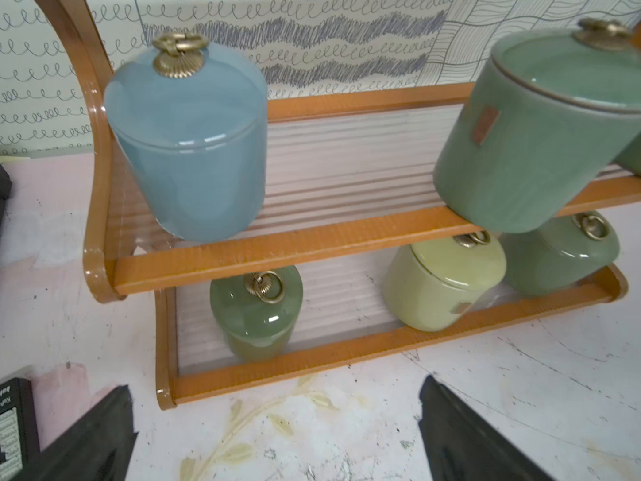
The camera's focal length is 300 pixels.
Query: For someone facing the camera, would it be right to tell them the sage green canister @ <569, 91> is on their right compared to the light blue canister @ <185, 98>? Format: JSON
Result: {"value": "no"}
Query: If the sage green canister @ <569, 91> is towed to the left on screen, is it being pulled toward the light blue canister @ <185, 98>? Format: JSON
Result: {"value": "yes"}
